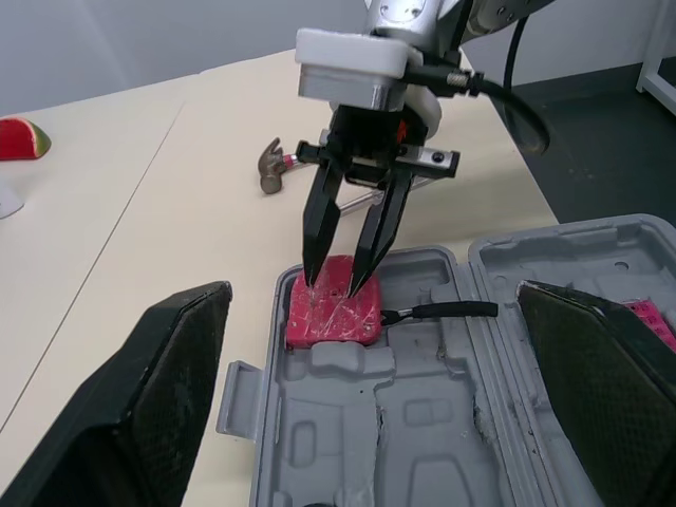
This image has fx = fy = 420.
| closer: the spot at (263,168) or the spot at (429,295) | the spot at (429,295) |
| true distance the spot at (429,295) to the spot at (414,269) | 24 millimetres |
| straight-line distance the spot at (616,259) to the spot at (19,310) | 470 millimetres |
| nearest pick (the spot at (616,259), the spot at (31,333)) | the spot at (616,259) |
